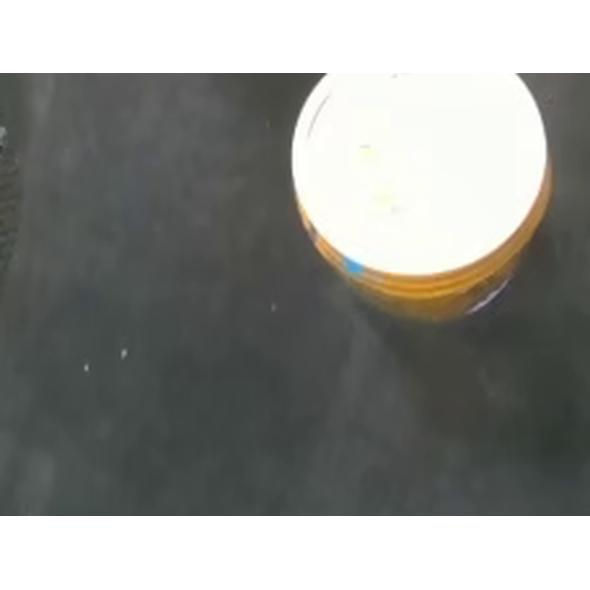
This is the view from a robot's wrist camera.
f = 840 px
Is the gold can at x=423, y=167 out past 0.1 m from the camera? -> Yes.
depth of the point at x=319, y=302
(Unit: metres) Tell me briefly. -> It's 0.289 m away.
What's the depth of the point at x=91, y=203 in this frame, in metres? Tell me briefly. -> It's roughly 0.310 m from the lens.
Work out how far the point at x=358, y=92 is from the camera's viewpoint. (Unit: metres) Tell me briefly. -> Its depth is about 0.202 m.
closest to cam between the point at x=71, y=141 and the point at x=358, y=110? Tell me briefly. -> The nearer one is the point at x=358, y=110.
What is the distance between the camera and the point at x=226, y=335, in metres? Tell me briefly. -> Depth: 0.294 m.
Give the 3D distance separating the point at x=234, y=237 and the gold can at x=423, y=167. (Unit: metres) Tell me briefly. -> The distance is about 0.113 m.
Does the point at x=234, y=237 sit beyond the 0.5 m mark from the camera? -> No.
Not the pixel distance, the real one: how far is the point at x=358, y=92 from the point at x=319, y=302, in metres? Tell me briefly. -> Estimated: 0.101 m.
